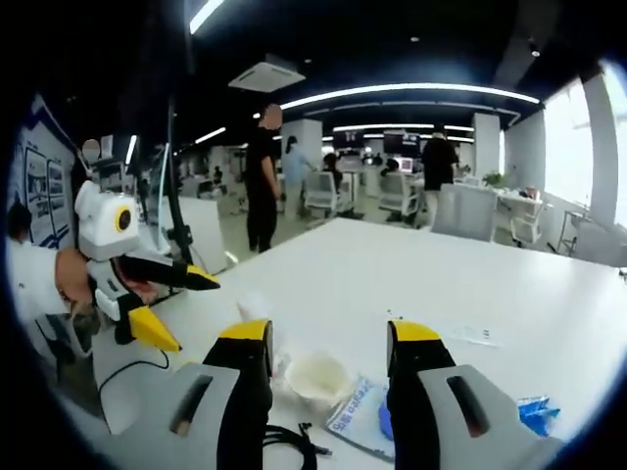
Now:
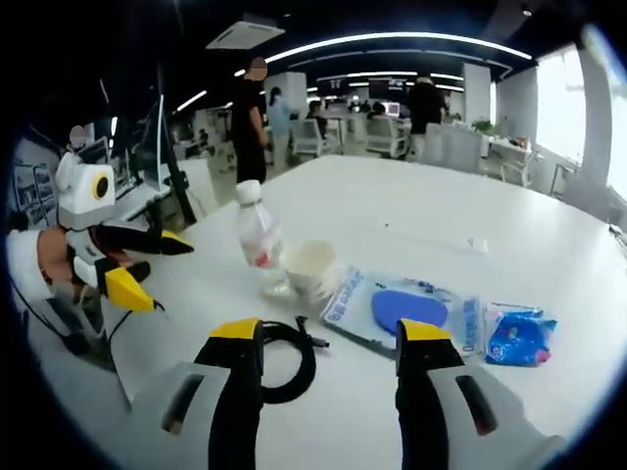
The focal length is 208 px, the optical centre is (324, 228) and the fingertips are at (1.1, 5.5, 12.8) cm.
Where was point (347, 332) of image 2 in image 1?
[351, 441]
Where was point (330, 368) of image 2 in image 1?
out of view
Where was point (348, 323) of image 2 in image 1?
[353, 432]
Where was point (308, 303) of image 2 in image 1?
[312, 412]
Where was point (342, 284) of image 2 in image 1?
[351, 394]
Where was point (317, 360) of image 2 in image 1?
[319, 464]
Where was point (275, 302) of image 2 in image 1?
[280, 400]
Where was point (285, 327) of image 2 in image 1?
[287, 432]
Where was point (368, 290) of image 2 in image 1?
[376, 399]
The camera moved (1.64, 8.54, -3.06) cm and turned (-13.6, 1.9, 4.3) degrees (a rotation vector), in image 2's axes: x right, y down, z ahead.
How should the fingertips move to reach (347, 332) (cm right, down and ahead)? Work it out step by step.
Match in image 1: (351, 441)
Lens distortion: too large to triangulate
Estimated depth ≈ 24.5 cm
Right of the camera ≈ 2.9 cm
Down from the camera ≈ 13.6 cm
Offset = (right, down, depth) - fingertips = (2.9, 13.6, 24.5) - (1.1, 5.5, 12.8) = (1.8, 8.1, 11.7) cm
Between the fingers? no
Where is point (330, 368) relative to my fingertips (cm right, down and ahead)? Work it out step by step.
Match in image 1: out of view, so can't triangulate
Estimated depth ≈ 20.3 cm
Right of the camera ≈ 0.7 cm
Down from the camera ≈ 16.5 cm
Offset = (right, down, depth) - fingertips = (0.7, 16.5, 20.3) - (1.1, 5.5, 12.8) = (-0.4, 11.0, 7.5) cm
Between the fingers? no
